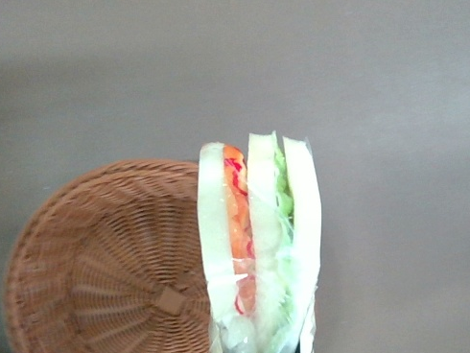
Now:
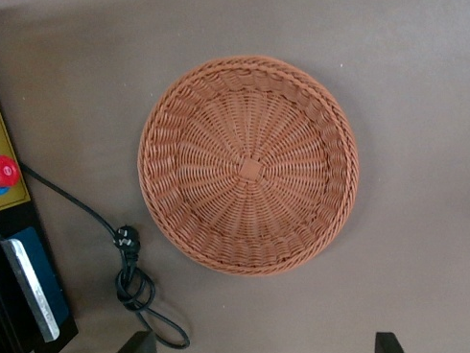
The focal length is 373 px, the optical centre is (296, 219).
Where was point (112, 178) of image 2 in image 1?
out of view
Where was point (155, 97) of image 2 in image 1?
[52, 192]
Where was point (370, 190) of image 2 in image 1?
[331, 335]
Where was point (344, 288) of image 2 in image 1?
out of view
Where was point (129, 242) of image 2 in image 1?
out of view
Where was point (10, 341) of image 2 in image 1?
out of view
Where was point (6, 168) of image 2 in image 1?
out of view
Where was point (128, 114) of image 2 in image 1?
[11, 210]
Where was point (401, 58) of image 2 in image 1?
[381, 175]
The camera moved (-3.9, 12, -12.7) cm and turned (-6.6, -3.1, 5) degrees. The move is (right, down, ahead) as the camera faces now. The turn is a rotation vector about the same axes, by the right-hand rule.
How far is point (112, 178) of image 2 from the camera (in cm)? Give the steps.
Match in image 1: out of view, so can't triangulate
Depth ≈ 55.2 cm
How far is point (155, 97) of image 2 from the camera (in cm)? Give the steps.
Match in image 1: (52, 192)
Lens distortion: small
With the camera's turn undone = (52, 192) rotated by (6.6, 3.1, -5) degrees = (74, 170)
Shift in x = 74 - 155 = -81 px
Pixels from centre = 74 - 296 = -222 px
Depth = (focal length · move right - pixels from centre · move ahead) / shift = (373 · (-3.9) - (-222) · (-12.7)) / (-81) = (-1454.7 - 2819.4) / (-81) = -4274.1 / (-81) = 52.8 cm
